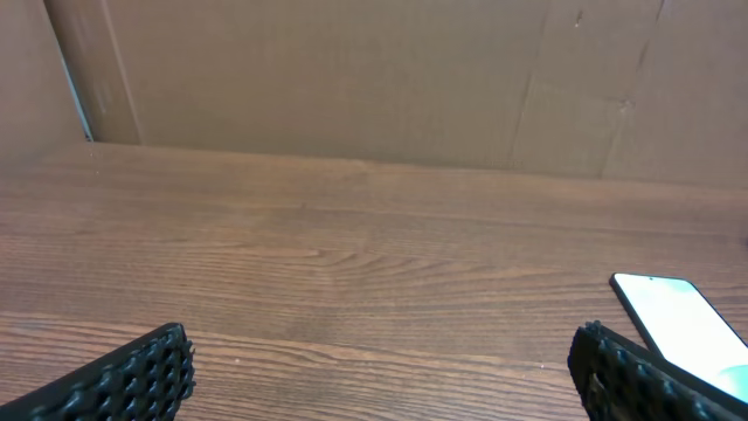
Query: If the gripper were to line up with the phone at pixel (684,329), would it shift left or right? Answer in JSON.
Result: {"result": "right"}
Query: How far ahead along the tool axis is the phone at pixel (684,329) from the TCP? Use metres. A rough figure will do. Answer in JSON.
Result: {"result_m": 0.17}
